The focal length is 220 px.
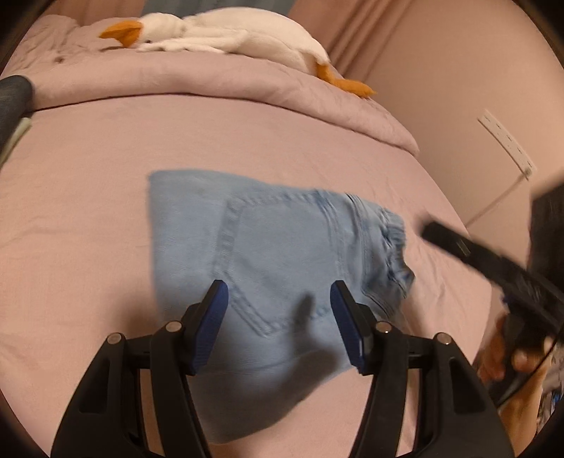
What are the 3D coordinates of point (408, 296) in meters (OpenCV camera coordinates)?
(0.171, 0.089, 0.250)

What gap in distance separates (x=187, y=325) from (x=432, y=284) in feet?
1.187

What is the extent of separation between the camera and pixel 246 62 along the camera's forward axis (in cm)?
37.1

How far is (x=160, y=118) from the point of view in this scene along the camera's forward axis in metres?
0.261

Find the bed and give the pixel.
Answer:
(88, 218)

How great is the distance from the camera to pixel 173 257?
5.62 inches

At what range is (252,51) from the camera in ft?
1.426

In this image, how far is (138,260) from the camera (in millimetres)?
142

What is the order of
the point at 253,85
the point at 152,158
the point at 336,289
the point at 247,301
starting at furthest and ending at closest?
the point at 253,85 > the point at 152,158 > the point at 247,301 > the point at 336,289

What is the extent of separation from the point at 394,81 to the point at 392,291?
145.7 cm

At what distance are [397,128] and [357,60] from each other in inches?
37.26

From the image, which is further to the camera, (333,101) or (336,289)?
(333,101)

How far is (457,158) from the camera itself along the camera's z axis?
0.814 m

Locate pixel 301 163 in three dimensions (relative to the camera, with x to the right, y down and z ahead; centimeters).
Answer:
(2.9, -10.4, 32.6)

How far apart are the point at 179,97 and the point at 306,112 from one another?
289 mm

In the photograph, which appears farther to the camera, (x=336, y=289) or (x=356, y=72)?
(x=356, y=72)

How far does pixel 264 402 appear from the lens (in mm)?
117

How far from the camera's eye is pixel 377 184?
0.400m
